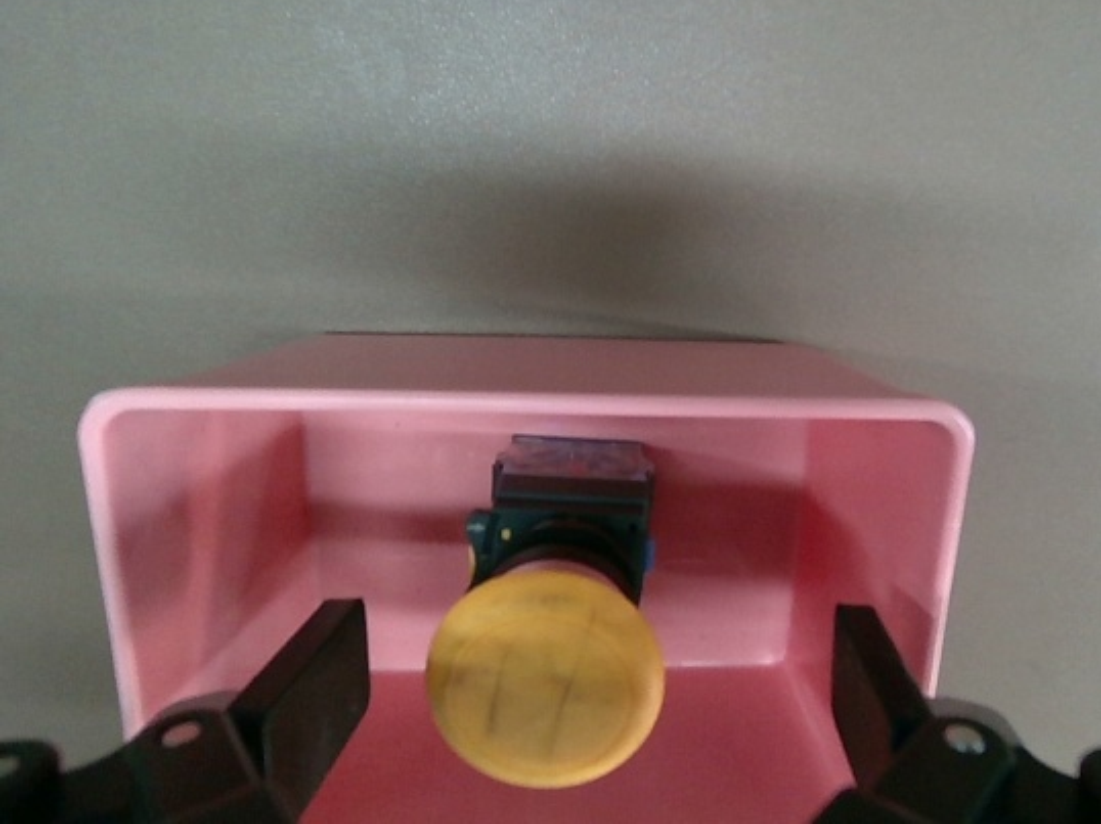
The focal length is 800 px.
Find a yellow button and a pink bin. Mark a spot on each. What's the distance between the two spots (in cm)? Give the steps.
Yellow button: pixel (543, 661), depth ≈ 12.3 cm
Pink bin: pixel (301, 475), depth ≈ 19.3 cm
Difference in the image plane ≈ 7.1 cm
Depth difference = 19.3 - 12.3 = 7.0 cm
Total distance = √(difference in the image plane² + depth difference²) = √(7.1² + 7.0²) = 10.0 cm
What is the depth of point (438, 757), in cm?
18.6
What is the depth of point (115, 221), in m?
0.179
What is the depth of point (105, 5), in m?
0.169
